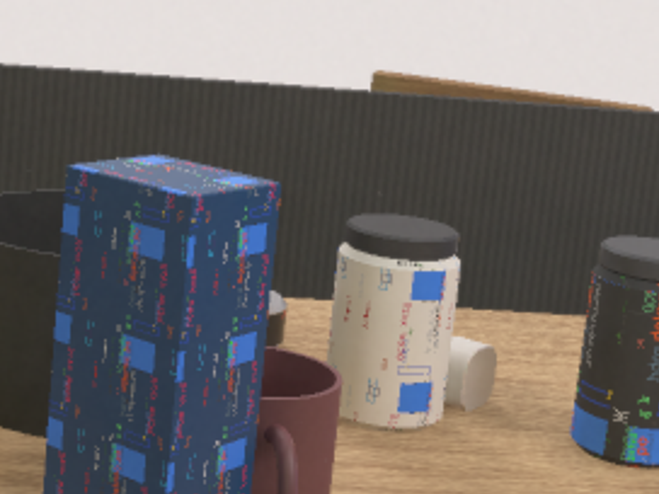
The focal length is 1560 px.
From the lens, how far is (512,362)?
121.6cm

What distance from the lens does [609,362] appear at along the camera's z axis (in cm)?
100.5

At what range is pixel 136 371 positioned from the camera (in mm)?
696

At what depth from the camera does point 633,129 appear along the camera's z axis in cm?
165.3

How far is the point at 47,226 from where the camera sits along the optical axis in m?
1.09

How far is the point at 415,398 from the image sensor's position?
3.341 ft

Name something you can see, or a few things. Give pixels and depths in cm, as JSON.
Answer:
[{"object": "box", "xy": [156, 388], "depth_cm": 69.1}, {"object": "jar", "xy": [393, 320], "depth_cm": 100.3}]

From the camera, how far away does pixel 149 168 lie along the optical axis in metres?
0.72
